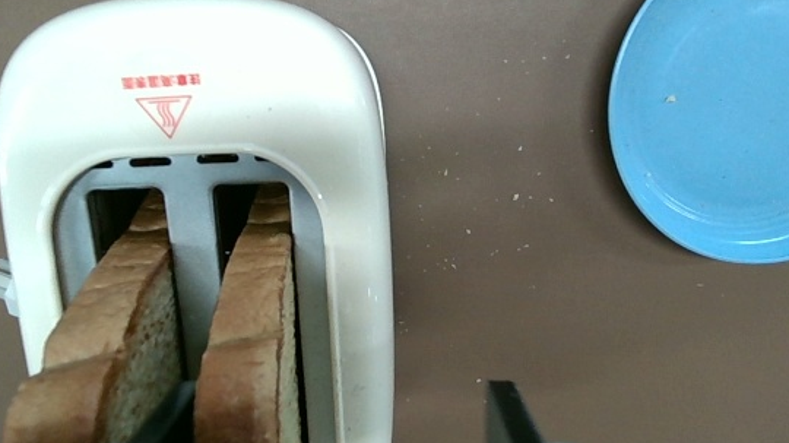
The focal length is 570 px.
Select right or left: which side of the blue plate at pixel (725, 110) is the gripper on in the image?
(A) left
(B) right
(A)
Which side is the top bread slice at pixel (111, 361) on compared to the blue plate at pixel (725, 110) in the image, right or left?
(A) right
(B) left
(B)
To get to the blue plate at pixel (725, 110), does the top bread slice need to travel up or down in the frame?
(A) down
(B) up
(B)
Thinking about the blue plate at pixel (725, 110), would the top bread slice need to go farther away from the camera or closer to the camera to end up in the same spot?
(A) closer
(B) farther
(B)
